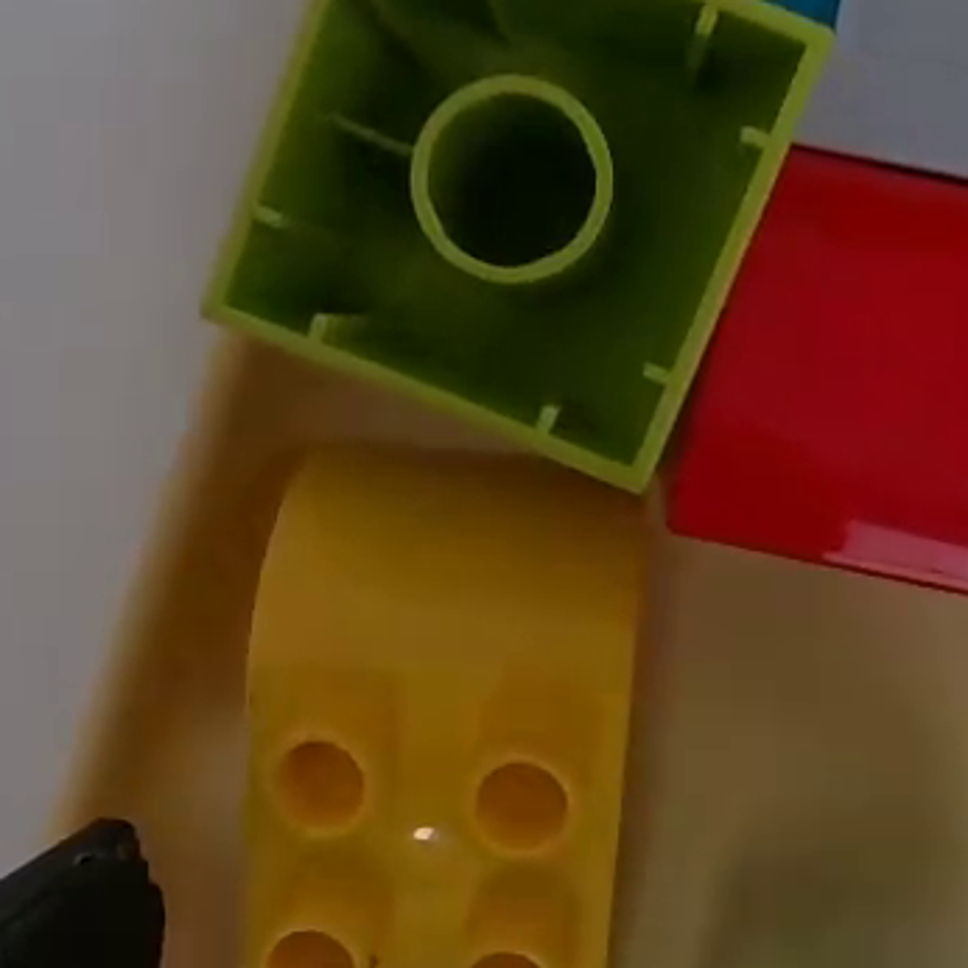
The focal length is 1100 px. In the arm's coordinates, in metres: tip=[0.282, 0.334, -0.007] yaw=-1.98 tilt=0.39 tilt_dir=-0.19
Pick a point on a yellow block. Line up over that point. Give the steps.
Yellow block: pixel (440, 776)
Where the gripper would land: (580, 888)
Offset right in the image ≈ -0.011 m
Offset up in the image ≈ 0.011 m
Image right, in the arm's axes = (cos(yaw), sin(yaw)) = (cos(-1.98), sin(-1.98)) = (-0.398, -0.917)
Image up, in the arm's axes = (-sin(yaw), cos(yaw)) = (0.917, -0.398)
Move = offset right × image right + offset up × image up = -0.011 × (-0.398, -0.917) + 0.011 × (0.917, -0.398) = (0.014, 0.006) m
Goal = tip + move = (0.282, 0.334) + (0.014, 0.006) = (0.296, 0.340) m
Length of the move = √(0.014² + 0.006²) = 0.015 m
Lined up before moving (within 0.02 m)? 0.015 < 0.02, so yes
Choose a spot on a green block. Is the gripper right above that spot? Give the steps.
Green block: pixel (731, 174)
Where the gripper would land: (580, 888)
Offset right in the image ≈ 0.012 m
Offset up in the image ≈ 0.058 m
Image right, in the arm's axes = (cos(yaw), sin(yaw)) = (cos(-1.98), sin(-1.98)) = (-0.398, -0.917)
Image up, in the arm's axes = (-sin(yaw), cos(yaw)) = (0.917, -0.398)
Move = offset right × image right + offset up × image up = 0.012 × (-0.398, -0.917) + 0.058 × (0.917, -0.398) = (0.048, -0.034) m
Goal = tip + move = (0.282, 0.334) + (0.048, -0.034) = (0.330, 0.300) m
Length of the move = √(0.048² + (-0.034)²) = 0.059 m
Lined up (within 0.02 m)? 0.059 ≥ 0.02, so no
